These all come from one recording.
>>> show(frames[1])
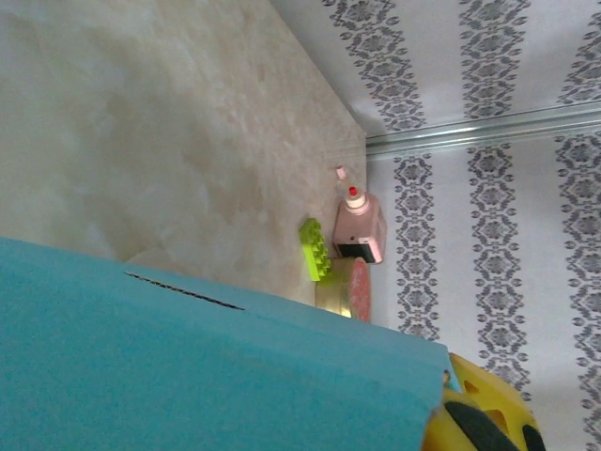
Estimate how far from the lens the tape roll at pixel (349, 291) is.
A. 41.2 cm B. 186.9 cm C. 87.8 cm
A.
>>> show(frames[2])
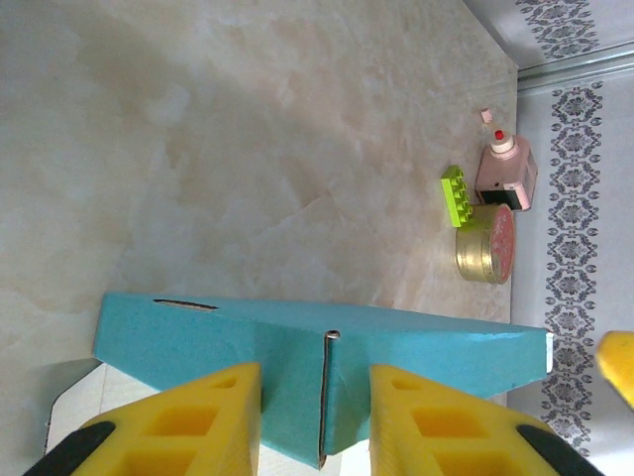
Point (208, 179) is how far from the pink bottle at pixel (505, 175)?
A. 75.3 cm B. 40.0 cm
B.
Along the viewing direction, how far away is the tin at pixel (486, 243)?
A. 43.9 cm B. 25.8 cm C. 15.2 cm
A.
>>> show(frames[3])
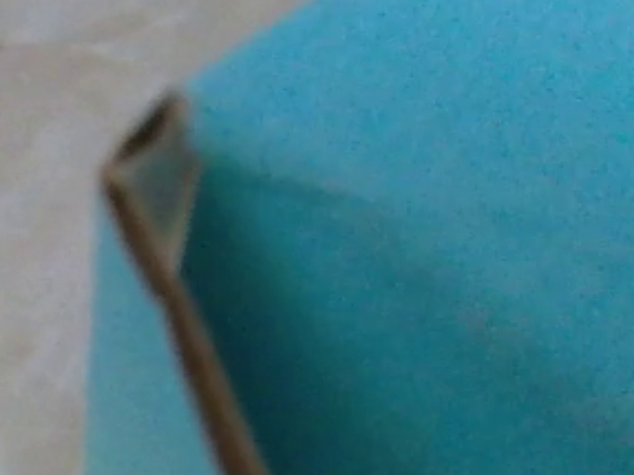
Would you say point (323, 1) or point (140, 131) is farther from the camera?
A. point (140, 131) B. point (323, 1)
B.
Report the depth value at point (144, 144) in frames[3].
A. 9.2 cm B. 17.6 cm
B.
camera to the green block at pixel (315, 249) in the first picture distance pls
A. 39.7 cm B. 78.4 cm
A.
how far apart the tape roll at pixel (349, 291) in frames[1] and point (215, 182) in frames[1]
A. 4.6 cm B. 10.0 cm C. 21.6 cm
C.
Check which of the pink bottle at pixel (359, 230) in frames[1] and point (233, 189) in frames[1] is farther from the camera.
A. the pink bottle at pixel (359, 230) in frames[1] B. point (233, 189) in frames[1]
A.
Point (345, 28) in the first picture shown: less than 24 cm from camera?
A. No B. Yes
A.
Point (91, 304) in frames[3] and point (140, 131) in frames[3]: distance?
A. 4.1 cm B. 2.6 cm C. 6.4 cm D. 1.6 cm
A.
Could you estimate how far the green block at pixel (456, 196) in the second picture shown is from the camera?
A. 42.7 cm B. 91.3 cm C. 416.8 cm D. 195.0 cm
A.
